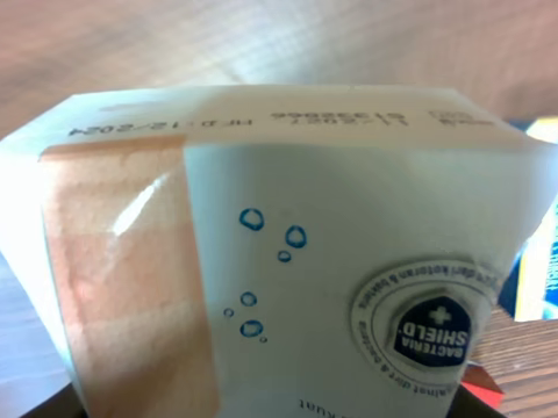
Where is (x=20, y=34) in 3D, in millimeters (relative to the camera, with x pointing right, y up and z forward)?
(-143, 97, 200)

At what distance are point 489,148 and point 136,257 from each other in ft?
0.159

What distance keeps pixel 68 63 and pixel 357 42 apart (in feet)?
0.523

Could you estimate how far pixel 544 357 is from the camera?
0.252 metres

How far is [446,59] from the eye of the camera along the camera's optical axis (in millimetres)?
202

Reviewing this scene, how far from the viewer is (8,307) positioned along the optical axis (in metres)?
0.246

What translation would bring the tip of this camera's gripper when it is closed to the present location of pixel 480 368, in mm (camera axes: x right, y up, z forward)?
(136, -70, 156)

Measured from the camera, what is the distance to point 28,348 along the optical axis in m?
0.255

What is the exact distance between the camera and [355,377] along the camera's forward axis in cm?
6.0

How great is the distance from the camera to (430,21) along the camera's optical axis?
19.7 centimetres

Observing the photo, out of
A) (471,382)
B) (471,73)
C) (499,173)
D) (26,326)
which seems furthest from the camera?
(26,326)

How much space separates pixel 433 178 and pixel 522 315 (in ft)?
0.693

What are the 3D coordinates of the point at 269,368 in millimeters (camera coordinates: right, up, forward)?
(-2, -26, 61)

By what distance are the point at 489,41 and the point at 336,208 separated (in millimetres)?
203

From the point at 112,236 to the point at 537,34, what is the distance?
0.236 metres

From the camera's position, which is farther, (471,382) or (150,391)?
(471,382)

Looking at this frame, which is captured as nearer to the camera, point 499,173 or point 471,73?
point 499,173

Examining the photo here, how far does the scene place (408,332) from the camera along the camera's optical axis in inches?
2.21

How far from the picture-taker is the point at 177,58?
0.666ft

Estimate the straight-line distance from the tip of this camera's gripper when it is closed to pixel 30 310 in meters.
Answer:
0.226

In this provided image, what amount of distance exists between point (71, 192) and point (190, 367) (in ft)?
0.109

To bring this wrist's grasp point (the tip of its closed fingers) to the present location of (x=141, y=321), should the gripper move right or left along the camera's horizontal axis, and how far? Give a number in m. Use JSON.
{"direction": "left", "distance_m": 0.017}

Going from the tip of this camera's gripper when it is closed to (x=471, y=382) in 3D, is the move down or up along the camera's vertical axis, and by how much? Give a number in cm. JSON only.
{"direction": "down", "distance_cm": 7.0}

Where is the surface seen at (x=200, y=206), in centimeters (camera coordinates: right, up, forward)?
(-1.0, 0.0, 5.0)

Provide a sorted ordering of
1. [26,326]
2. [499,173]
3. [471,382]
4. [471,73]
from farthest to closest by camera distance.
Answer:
[26,326]
[471,382]
[471,73]
[499,173]

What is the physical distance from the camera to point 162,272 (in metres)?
0.054

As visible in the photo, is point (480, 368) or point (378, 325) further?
point (480, 368)
